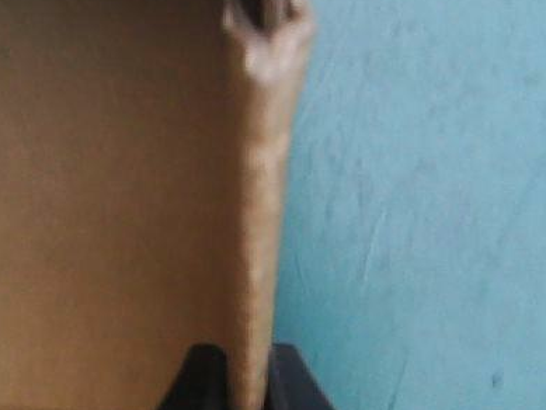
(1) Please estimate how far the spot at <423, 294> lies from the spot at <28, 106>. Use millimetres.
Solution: About 140 millimetres.
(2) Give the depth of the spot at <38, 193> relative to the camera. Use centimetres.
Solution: Somewhere near 20.8 centimetres.
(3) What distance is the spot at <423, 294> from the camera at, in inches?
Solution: Depth: 9.3 inches.
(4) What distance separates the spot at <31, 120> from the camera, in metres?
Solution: The camera is 0.202 metres from the spot at <31, 120>.
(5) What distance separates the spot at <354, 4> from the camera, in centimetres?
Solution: Close to 23.4 centimetres.
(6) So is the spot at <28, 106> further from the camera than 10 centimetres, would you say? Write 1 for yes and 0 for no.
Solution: 1
